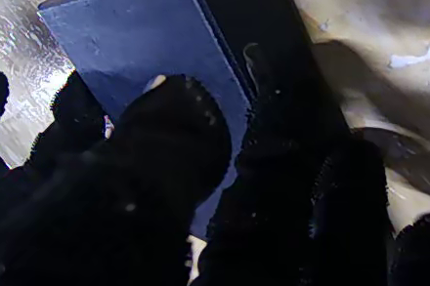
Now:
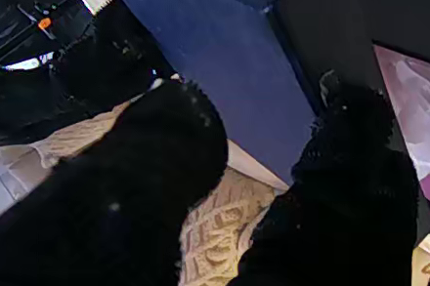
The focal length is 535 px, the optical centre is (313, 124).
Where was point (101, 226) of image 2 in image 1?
on the gripper
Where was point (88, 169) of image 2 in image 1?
on the gripper
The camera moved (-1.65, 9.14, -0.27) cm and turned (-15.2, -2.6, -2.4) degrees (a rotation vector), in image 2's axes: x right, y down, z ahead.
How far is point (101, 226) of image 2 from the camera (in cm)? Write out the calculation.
In image 1: it moves with the camera, so can't triangulate
Depth by eye ≈ 7.0 cm
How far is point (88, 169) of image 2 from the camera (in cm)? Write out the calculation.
In image 1: it moves with the camera, so can't triangulate
Depth by eye ≈ 7.7 cm
